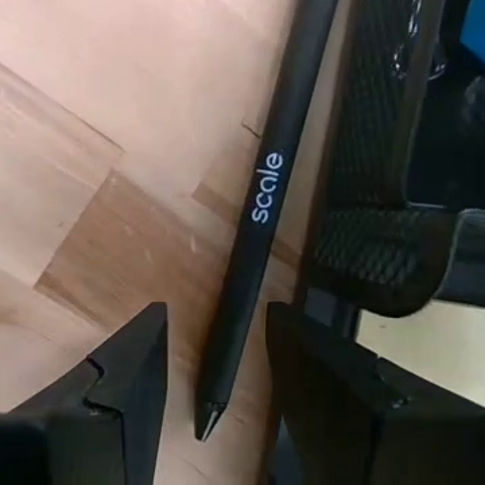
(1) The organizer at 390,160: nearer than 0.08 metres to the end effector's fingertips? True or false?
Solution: True
